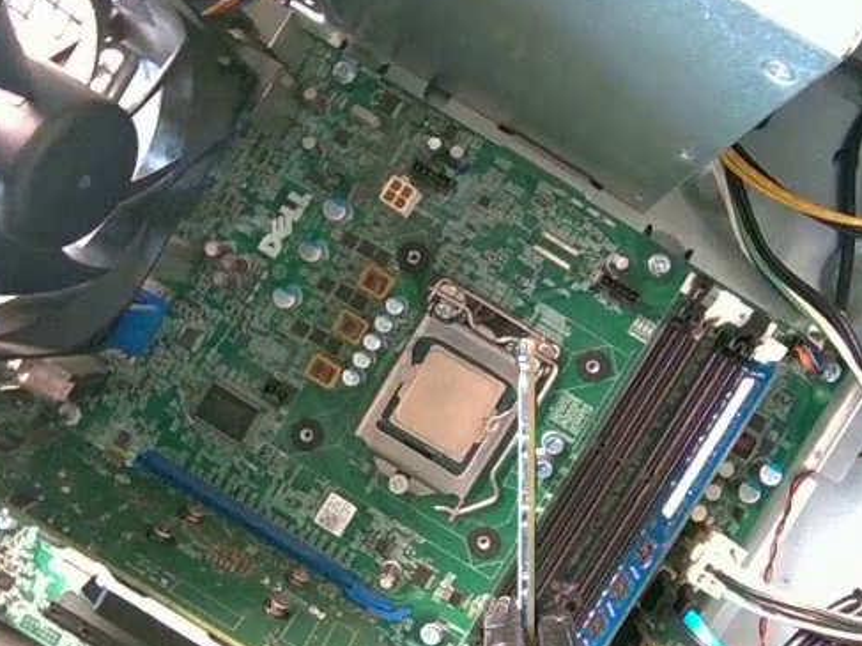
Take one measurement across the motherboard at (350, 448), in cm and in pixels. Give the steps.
Real size ≈ 18.1 cm
Edge pixels: (222, 643), (536, 167)
Size in the image = √((536 − 222)² + (643 − 167)²) = 570 px
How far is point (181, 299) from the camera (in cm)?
25.4
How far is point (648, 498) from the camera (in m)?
0.247
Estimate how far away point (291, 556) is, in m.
0.243
